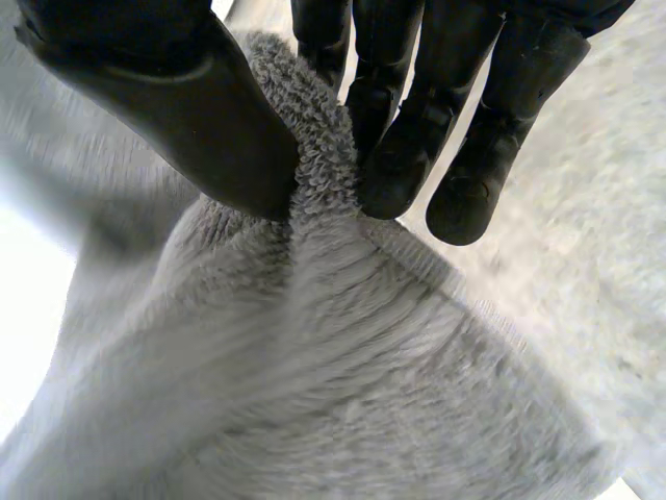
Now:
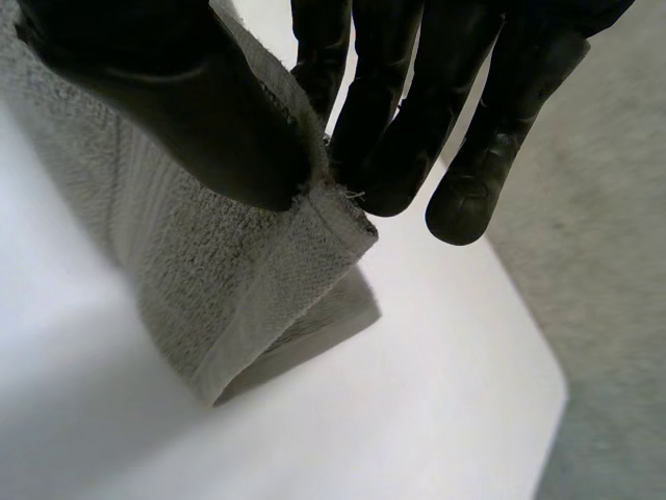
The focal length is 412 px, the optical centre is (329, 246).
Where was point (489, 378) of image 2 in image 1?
out of view
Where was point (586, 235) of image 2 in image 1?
[663, 375]
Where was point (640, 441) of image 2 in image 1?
out of view
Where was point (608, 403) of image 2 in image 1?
out of view
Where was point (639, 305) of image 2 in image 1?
out of view
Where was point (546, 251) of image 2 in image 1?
[618, 396]
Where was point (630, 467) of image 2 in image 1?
out of view
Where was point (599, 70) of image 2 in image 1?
[623, 194]
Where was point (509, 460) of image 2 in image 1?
out of view
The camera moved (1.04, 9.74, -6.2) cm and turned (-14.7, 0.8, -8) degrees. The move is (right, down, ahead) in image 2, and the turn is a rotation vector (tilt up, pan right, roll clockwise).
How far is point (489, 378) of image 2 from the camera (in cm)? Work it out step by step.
Match in image 1: out of view, so can't triangulate
Depth ≈ 48.8 cm
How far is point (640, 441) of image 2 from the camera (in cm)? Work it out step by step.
Match in image 1: out of view, so can't triangulate
Depth ≈ 61.3 cm
